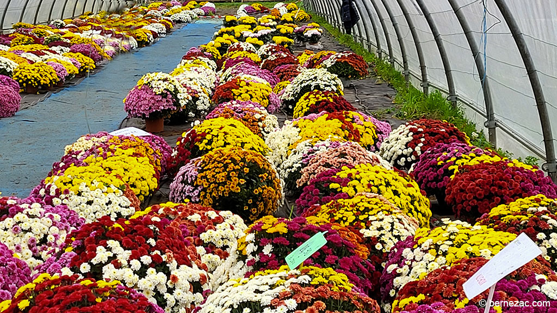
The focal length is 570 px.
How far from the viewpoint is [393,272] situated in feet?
9.19

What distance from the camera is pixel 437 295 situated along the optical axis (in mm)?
2291

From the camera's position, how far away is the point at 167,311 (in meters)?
2.58

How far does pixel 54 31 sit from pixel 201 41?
491 cm

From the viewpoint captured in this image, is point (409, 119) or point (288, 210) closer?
point (288, 210)

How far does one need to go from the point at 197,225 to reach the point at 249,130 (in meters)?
2.25

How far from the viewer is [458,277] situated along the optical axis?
2.32m

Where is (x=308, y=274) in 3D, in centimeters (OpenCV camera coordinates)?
(13, 50, 243)

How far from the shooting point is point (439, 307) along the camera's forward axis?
2182mm

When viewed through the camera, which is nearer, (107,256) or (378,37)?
(107,256)

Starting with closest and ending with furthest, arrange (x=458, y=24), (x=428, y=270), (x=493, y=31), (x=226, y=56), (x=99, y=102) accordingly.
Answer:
1. (x=428, y=270)
2. (x=493, y=31)
3. (x=458, y=24)
4. (x=99, y=102)
5. (x=226, y=56)

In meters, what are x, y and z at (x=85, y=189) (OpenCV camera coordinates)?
(-1.29, 0.22, 3.80)

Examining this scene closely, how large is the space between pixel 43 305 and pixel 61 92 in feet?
28.1

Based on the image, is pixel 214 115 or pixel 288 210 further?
pixel 214 115

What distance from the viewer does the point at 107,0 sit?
4.50m

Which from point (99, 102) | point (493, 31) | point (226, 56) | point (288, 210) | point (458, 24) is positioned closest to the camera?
point (288, 210)

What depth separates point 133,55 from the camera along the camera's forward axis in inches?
590

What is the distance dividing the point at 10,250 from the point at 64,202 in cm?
80

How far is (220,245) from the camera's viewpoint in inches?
126

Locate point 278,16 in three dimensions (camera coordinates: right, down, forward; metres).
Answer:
(-0.01, -5.90, 24.00)

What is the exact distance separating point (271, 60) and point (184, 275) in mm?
8932

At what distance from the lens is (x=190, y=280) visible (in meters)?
2.70

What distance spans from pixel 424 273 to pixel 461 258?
0.18 meters
